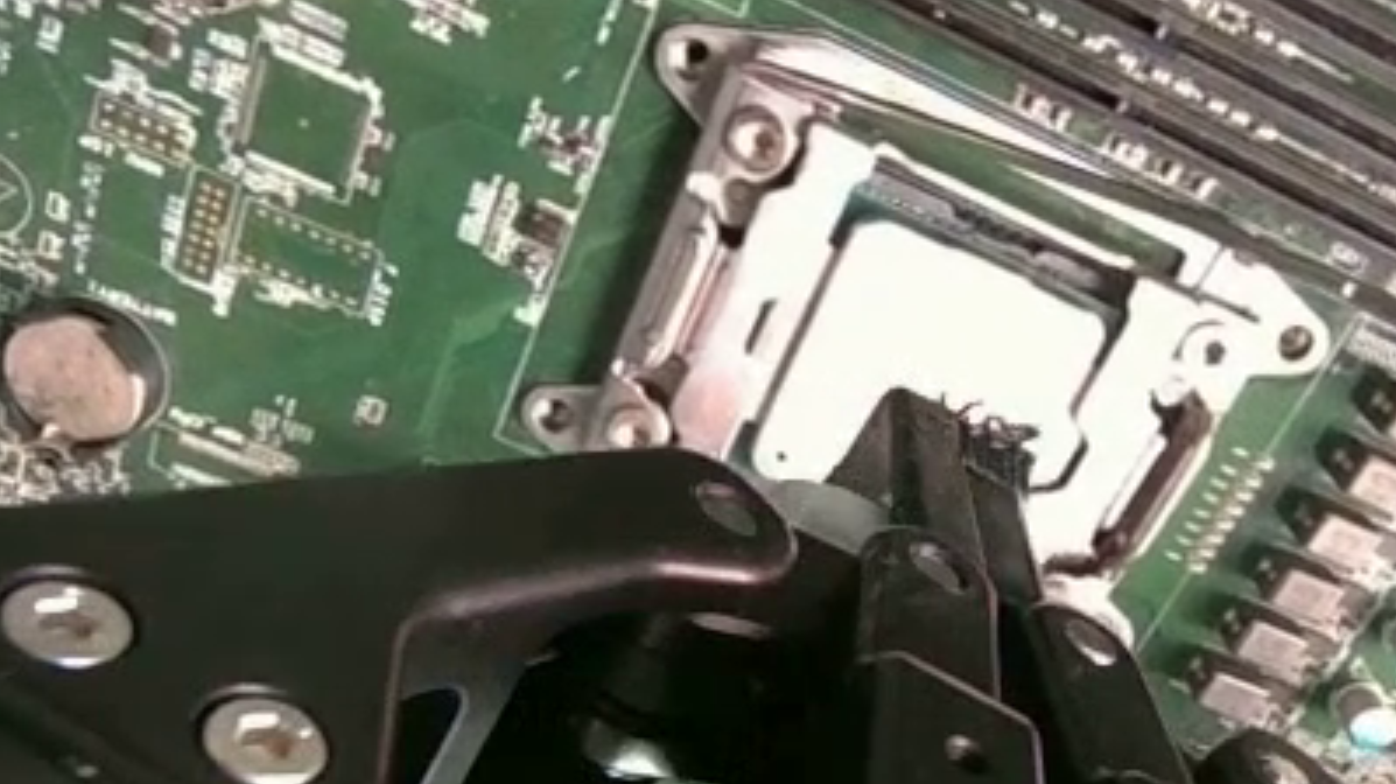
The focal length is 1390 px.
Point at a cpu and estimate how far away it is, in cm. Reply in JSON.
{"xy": [925, 320], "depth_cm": 19.2}
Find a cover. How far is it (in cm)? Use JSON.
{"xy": [725, 215], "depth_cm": 19.0}
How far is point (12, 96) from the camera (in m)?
0.188
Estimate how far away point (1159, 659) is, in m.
0.226
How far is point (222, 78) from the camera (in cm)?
18.6
